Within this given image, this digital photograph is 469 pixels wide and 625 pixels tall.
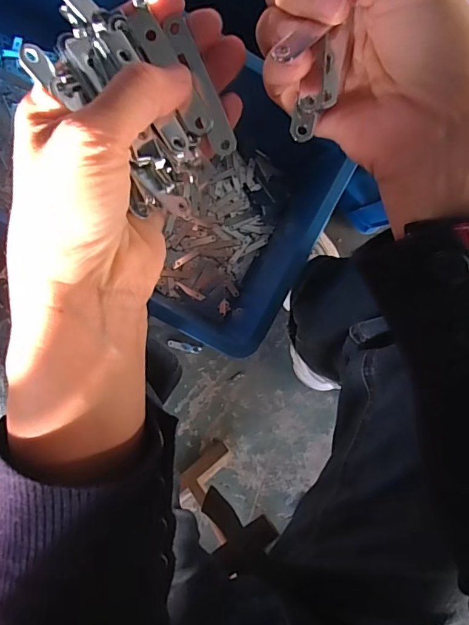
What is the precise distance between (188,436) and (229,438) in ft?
0.217

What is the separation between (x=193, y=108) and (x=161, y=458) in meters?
0.150

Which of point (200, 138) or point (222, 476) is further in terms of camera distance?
point (222, 476)

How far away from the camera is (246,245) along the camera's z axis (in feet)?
2.297

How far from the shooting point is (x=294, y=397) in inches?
29.35

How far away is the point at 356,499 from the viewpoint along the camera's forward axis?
34.2 centimetres

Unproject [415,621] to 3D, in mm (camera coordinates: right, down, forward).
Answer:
(129, 220, 327)

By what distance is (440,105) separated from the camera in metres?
0.160

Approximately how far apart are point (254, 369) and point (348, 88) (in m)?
0.569

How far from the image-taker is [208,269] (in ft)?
2.291

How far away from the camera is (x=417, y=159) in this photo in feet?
0.551

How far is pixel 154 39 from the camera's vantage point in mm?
178

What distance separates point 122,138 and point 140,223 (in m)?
0.037

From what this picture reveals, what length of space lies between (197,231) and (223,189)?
0.075m

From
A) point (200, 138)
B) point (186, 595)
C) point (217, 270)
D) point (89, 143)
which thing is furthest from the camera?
point (217, 270)

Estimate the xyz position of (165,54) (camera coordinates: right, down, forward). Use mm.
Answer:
(-27, -101, 179)

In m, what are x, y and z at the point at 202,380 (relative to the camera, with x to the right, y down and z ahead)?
(-0.051, 0.107, 0.726)

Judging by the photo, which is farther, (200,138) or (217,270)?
(217,270)

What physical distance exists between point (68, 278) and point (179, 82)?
83 mm

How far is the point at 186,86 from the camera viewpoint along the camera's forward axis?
0.173 m

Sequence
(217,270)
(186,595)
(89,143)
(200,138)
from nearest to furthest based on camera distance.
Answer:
(89,143) < (200,138) < (186,595) < (217,270)

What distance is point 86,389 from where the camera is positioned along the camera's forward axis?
16.9 centimetres

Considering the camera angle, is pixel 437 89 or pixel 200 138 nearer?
pixel 437 89
